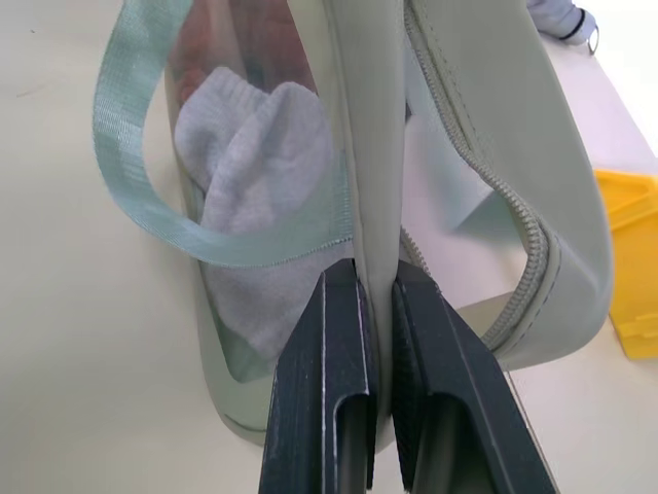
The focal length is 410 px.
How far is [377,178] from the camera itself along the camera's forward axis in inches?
3.07

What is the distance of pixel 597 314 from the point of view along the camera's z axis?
0.335 feet

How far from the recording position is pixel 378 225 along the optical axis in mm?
78

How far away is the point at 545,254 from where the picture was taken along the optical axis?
87mm

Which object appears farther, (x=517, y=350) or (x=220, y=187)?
(x=220, y=187)

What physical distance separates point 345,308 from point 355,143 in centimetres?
3.2

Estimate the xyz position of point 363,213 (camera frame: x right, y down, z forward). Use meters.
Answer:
(0.008, -0.006, 0.078)

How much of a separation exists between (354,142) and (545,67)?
0.081 meters

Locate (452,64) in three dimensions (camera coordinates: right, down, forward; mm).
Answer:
(36, -51, 112)

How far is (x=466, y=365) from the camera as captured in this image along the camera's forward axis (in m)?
0.062

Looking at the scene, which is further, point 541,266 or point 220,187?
point 220,187

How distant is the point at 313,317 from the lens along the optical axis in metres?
0.068

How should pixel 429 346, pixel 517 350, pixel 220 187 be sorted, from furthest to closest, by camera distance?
pixel 220 187
pixel 517 350
pixel 429 346

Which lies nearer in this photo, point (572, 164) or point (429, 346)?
point (429, 346)

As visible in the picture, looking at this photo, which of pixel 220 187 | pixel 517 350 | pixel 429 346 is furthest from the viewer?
pixel 220 187

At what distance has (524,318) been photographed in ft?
0.285

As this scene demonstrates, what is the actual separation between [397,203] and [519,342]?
42 mm

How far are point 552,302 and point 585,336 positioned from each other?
24 mm

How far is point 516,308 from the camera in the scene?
0.288 ft

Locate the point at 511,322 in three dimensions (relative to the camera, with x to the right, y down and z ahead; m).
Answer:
(0.041, 0.017, 0.088)

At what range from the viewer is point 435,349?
0.208 ft

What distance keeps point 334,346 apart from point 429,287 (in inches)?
0.89
